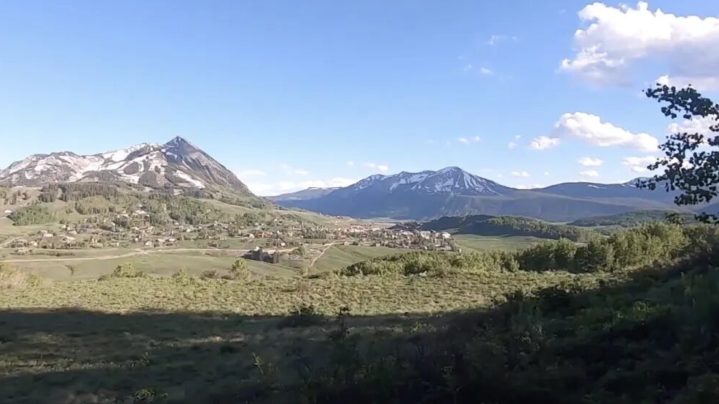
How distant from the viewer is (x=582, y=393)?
5.57m

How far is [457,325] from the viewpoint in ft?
37.4

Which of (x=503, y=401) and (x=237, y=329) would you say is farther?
(x=237, y=329)

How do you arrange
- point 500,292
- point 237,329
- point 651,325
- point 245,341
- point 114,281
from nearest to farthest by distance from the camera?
1. point 651,325
2. point 245,341
3. point 237,329
4. point 500,292
5. point 114,281

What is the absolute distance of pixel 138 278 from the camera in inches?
1706

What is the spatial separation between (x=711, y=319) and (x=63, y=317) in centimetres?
2344

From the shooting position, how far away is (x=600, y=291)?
13087mm

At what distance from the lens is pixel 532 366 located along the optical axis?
641 centimetres

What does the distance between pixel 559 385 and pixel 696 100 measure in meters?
5.71

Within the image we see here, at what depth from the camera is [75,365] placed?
43.1 ft

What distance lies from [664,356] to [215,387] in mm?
6937

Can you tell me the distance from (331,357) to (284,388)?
85 cm

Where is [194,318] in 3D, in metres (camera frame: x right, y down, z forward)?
(-6.97, 4.93, 21.59)

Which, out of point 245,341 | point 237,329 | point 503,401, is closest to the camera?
point 503,401

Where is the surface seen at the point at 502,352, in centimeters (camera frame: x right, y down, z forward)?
(190, 203, 713)

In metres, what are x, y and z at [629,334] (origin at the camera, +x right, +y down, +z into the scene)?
(3.79, 1.88, 7.62)

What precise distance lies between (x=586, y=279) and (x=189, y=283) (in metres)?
26.1

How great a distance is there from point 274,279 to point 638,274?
27806mm

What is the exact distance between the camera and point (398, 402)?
218 inches

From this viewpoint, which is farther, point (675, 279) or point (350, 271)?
point (350, 271)

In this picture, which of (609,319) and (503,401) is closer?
(503,401)

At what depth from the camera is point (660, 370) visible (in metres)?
5.95

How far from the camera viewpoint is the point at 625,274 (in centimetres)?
1886
